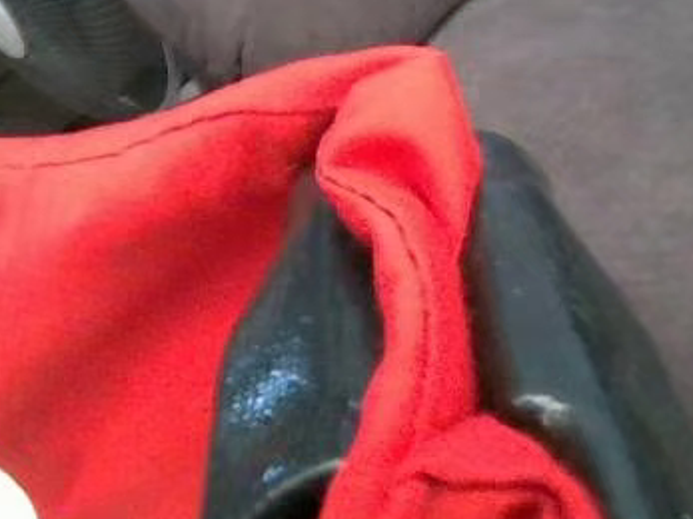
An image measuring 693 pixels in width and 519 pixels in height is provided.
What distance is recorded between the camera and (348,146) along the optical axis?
0.219ft

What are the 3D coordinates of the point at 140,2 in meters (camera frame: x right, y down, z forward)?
(-0.128, -0.160, 0.486)

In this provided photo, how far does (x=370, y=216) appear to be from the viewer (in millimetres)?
62

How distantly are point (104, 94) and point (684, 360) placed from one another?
58.7 cm

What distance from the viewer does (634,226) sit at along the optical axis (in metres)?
0.404

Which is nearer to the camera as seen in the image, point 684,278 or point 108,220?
point 108,220

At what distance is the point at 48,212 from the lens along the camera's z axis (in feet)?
0.356

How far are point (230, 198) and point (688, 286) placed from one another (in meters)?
0.342

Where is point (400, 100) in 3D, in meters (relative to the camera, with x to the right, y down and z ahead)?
(0.005, -0.014, 0.070)

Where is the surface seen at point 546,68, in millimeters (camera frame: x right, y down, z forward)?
(115, -111, 462)

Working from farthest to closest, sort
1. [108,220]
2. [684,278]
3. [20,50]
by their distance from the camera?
[20,50] > [684,278] > [108,220]

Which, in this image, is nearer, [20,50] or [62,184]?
[62,184]

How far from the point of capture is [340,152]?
0.067 meters

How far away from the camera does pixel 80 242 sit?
102 millimetres

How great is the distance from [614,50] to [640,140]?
2.51 inches

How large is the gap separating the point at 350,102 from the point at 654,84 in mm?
395

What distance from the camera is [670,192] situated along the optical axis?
1.304 ft

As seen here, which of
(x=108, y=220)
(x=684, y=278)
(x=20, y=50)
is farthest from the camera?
(x=20, y=50)

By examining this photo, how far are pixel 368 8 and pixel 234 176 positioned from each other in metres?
0.409

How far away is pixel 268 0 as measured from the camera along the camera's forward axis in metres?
0.461

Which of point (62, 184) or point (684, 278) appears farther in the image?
point (684, 278)

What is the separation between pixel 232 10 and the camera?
458 millimetres
